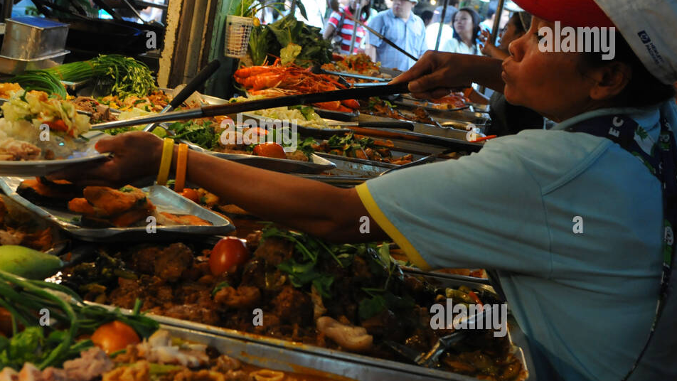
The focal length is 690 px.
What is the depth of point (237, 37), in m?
6.121
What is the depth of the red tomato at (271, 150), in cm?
371.1
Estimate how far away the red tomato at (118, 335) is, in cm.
157.1
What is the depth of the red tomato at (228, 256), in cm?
223.6
